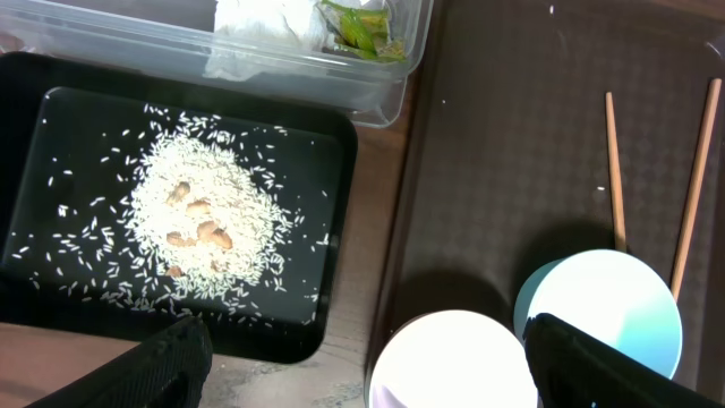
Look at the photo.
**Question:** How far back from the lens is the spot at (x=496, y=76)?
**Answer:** I'd say 32.7 cm.

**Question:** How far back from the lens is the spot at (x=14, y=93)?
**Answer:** I'd say 28.0 cm.

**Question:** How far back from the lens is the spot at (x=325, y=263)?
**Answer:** I'd say 30.3 cm.

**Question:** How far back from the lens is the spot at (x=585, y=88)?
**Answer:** I'd say 33.1 cm.

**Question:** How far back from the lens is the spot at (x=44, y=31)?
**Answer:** I'd say 22.2 cm.

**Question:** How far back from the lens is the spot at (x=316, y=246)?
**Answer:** I'd say 30.5 cm.

